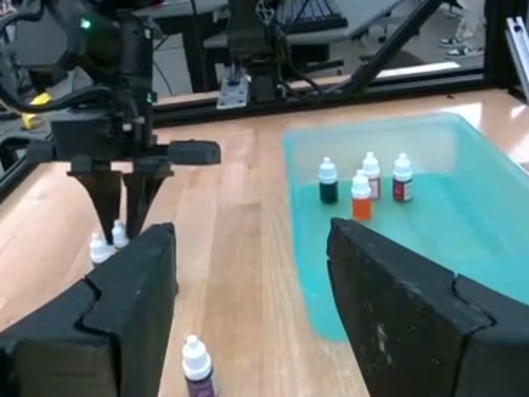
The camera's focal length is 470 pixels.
Which way and how far, horizontally and vertically, to line the fingers up with the tray seen at column 458, row 232 in centimeters? A rough figure will do. Answer in JSON. Positive means right and up. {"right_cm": 21, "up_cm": -15}
